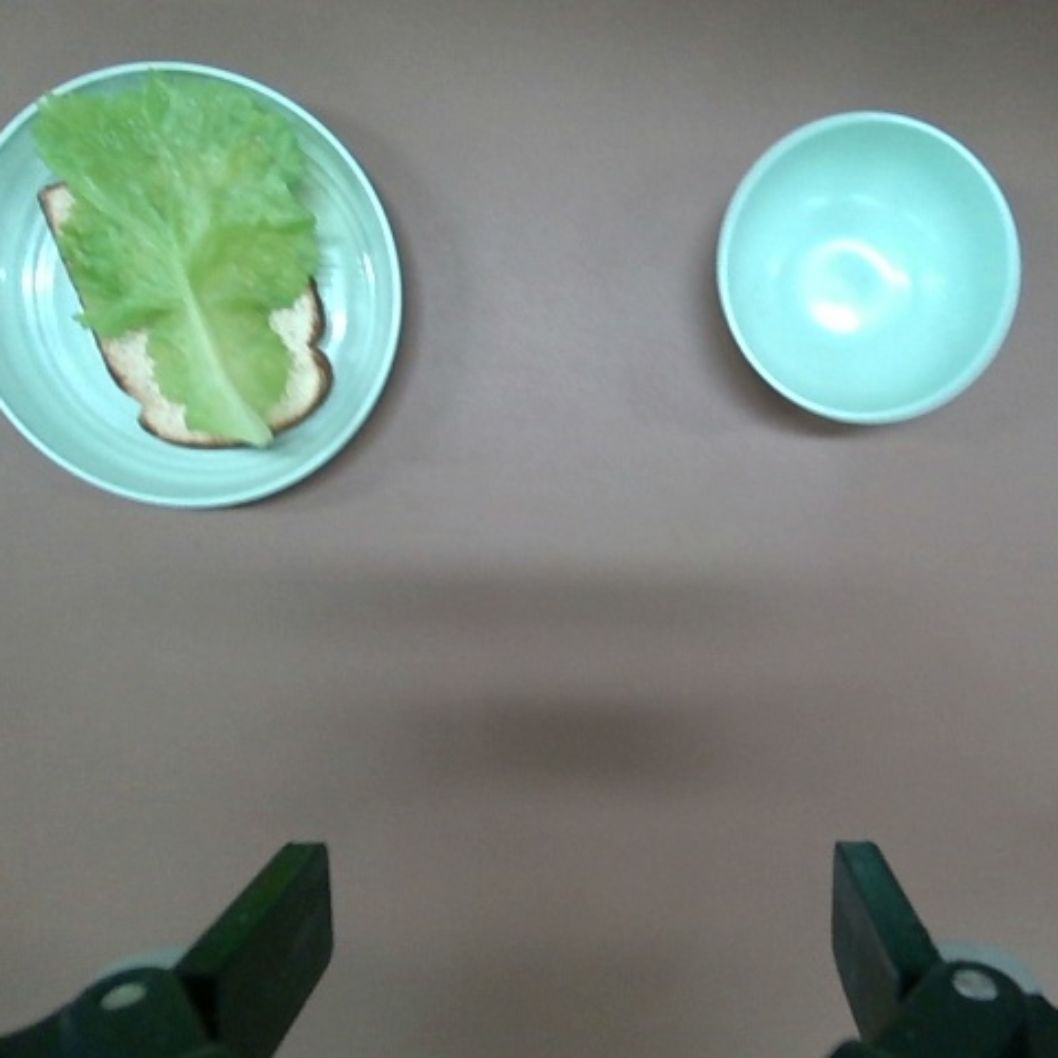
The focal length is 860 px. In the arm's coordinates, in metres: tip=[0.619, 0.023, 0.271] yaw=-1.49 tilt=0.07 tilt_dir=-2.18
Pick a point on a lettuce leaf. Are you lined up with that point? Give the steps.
Lettuce leaf: at (190, 234)
Going straight down, the gripper lands at: (589, 590)
Error right in the image ≈ -0.172 m
Error up in the image ≈ 0.171 m
Image right, in the arm's axes = (cos(yaw), sin(yaw)) = (cos(-1.49), sin(-1.49)) = (0.081, -0.997)
Image up, in the arm's axes = (-sin(yaw), cos(yaw)) = (0.997, 0.081)
Move = error right × image right + error up × image up = -0.172 × (0.081, -0.997) + 0.171 × (0.997, 0.081) = (0.157, 0.185) m
Target = tip + move = (0.619, 0.023) + (0.157, 0.185) = (0.776, 0.208) m
Distance to move = √(0.157² + 0.185²) = 0.243 m
Lined up (within 0.02 m)? 0.243 ≥ 0.02, so no
